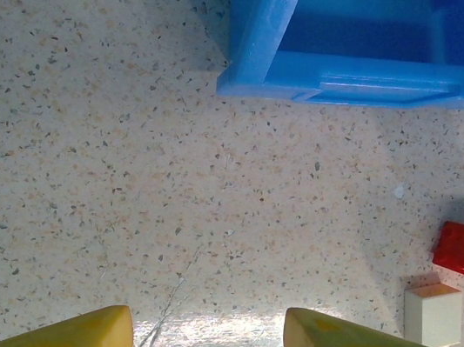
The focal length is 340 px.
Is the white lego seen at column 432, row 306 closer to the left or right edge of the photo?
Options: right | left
right
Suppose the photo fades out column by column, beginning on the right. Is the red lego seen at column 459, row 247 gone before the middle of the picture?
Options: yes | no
yes
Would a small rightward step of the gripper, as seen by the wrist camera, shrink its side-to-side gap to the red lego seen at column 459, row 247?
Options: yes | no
yes
